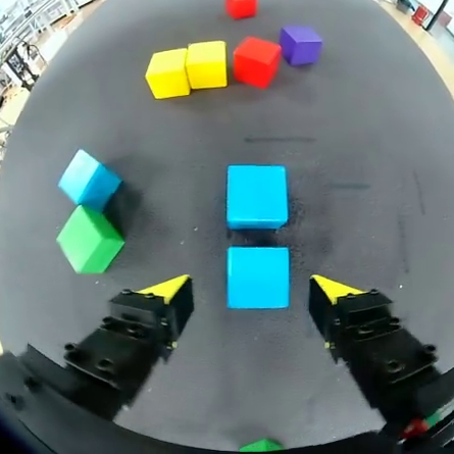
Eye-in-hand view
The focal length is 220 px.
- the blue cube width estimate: 3.0 cm.
